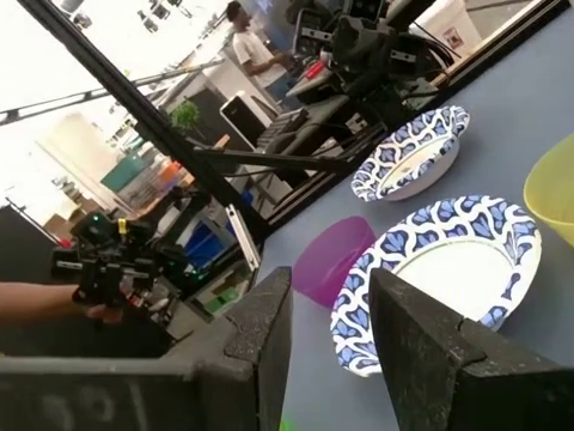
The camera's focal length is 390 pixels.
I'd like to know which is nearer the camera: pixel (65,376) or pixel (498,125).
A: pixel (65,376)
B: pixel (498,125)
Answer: A
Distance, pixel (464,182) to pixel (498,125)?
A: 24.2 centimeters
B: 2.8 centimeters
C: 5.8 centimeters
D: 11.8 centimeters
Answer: D
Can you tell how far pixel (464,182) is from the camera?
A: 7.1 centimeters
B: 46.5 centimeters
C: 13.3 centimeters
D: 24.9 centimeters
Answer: B
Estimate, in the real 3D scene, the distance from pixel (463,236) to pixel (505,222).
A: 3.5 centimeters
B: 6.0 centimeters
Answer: B
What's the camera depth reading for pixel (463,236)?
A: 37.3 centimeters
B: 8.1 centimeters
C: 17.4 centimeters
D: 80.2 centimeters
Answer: A
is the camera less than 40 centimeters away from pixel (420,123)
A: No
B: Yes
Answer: A
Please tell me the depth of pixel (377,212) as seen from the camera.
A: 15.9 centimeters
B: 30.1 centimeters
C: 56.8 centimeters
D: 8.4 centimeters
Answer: C
